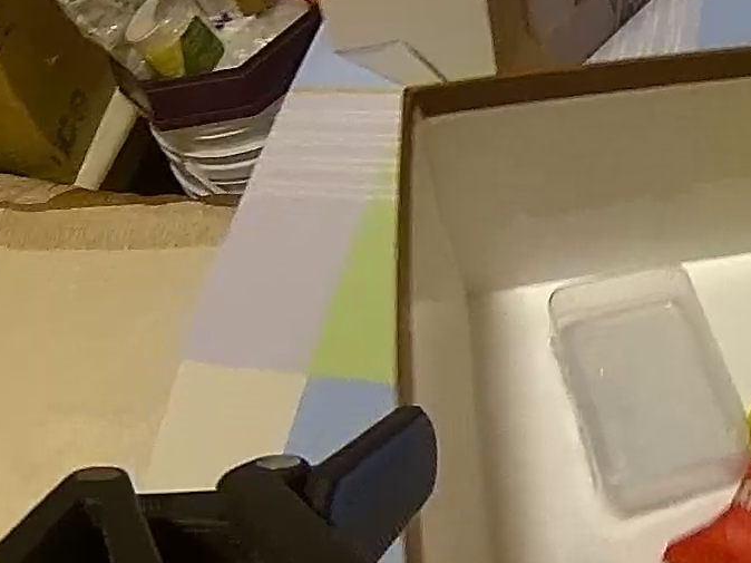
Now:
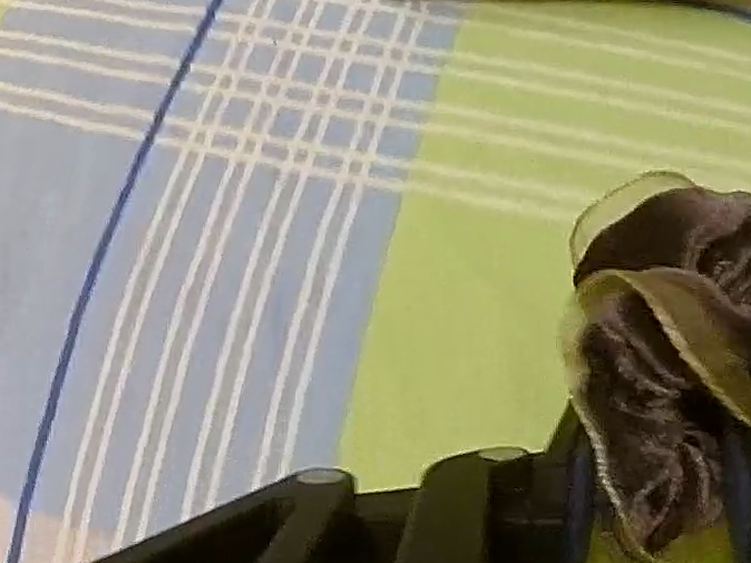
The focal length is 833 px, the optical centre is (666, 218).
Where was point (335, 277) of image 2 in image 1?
out of view
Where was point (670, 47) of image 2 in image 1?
out of view
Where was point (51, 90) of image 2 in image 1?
out of view
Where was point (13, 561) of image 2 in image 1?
out of view
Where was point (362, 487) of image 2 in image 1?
out of view
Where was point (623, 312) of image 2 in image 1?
out of view
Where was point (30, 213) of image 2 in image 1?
out of view
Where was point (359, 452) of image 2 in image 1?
out of view
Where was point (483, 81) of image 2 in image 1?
out of view
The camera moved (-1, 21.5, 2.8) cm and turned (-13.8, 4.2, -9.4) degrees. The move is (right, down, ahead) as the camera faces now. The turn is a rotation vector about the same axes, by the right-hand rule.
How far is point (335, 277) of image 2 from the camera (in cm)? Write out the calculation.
Same point in image 1: out of view, so can't triangulate
Depth by eye ≈ 17.7 cm
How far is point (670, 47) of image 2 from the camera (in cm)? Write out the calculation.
Same point in image 1: out of view, so can't triangulate
Depth by eye ≈ 22.1 cm
